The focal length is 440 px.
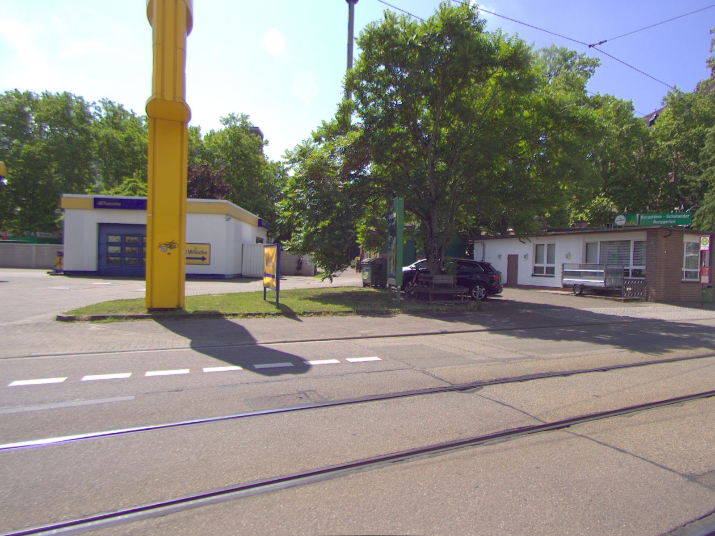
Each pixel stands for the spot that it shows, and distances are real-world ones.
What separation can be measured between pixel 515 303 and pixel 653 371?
9.24 m

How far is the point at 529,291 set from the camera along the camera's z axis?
864 inches

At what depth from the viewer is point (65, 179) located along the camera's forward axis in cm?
4586

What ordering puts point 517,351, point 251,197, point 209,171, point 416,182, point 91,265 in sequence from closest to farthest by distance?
1. point 517,351
2. point 416,182
3. point 91,265
4. point 209,171
5. point 251,197

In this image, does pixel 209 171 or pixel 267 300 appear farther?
pixel 209 171

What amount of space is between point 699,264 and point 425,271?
13.3 m

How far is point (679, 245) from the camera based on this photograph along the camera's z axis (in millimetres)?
21432

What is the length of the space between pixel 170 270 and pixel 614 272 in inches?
797

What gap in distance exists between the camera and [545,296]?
19417 mm

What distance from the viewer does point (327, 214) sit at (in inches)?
615

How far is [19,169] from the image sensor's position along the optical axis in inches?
1803

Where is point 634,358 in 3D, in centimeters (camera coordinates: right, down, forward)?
(472, 148, 729)

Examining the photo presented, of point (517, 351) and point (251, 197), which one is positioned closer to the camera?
point (517, 351)

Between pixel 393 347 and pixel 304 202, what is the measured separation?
27.2 ft

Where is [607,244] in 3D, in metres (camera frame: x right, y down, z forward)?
(13.10, -1.21, 22.53)

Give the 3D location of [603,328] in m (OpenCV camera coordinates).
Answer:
(6.18, 1.46, 10.78)

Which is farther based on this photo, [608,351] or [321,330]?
[321,330]

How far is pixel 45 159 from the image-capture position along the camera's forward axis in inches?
1837

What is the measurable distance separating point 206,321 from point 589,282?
18744 mm

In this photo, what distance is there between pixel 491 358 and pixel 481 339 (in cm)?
214

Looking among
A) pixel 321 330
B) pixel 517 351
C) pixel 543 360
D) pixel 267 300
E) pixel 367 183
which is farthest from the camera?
pixel 367 183

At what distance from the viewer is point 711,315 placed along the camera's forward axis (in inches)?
590

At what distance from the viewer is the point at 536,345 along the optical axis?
834cm
